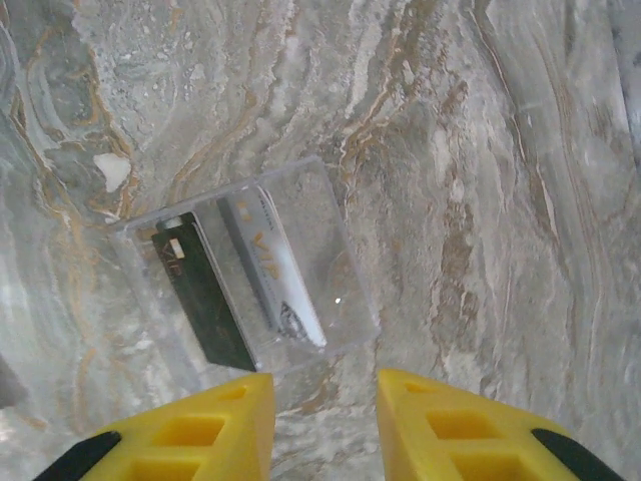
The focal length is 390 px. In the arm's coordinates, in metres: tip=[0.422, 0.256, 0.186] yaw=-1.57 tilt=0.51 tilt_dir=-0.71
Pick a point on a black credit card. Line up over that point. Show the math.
Black credit card: pixel (200, 296)
Going straight down, the gripper lands at: (234, 283)
Error right in the image: about -0.023 m
Error up in the image: about -0.001 m
Image right, in the arm's axes = (cos(yaw), sin(yaw)) = (cos(-1.57), sin(-1.57)) = (0.001, -1.000)
Image up, in the arm's axes = (-sin(yaw), cos(yaw)) = (1.000, 0.001)
Move = error right * image right + error up * image up = -0.023 * (0.001, -1.000) + (-0.001) * (1.000, 0.001) = (-0.001, 0.023) m
Target = tip + move = (0.422, 0.256) + (-0.001, 0.023) = (0.421, 0.279) m
Length of the move = sqrt((-0.001)^2 + 0.023^2) = 0.023 m
Lined up before the move (within 0.02 m)? 0.023 >= 0.02, so no
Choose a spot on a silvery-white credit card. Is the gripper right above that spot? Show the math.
Silvery-white credit card: pixel (276, 271)
Going straight down, the gripper lands at: (234, 283)
Error right in the image: about 0.016 m
Error up in the image: about 0.013 m
Image right, in the arm's axes = (cos(yaw), sin(yaw)) = (cos(-1.57), sin(-1.57)) = (0.001, -1.000)
Image up, in the arm's axes = (-sin(yaw), cos(yaw)) = (1.000, 0.001)
Move = error right * image right + error up * image up = 0.016 * (0.001, -1.000) + 0.013 * (1.000, 0.001) = (0.013, -0.016) m
Target = tip + move = (0.422, 0.256) + (0.013, -0.016) = (0.435, 0.240) m
Length of the move = sqrt(0.013^2 + (-0.016)^2) = 0.021 m
Lined up (within 0.02 m)? 0.021 >= 0.02, so no
